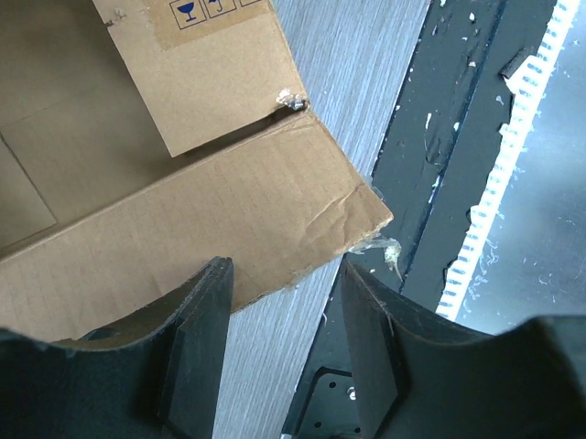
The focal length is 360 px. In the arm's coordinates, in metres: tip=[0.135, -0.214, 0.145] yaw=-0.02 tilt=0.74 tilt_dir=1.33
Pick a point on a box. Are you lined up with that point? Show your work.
Box: pixel (229, 211)
Going straight down, the gripper lands at: (278, 254)
Gap right in the picture ≈ -0.021 m
Gap up in the picture ≈ 0.020 m
Picture right, in the arm's axes = (cos(yaw), sin(yaw)) = (cos(-0.02), sin(-0.02)) = (1.000, -0.020)
Picture up, in the arm's axes = (-sin(yaw), cos(yaw)) = (0.020, 1.000)
Move = gap right × picture right + gap up × picture up = -0.021 × (1.000, -0.020) + 0.020 × (0.020, 1.000) = (-0.021, 0.020) m
Target = tip + move = (0.135, -0.214) + (-0.021, 0.020) = (0.114, -0.194) m
Distance to move = √((-0.021)² + 0.020²) = 0.029 m
Lined up (within 0.02 m)? 0.029 ≥ 0.02, so no
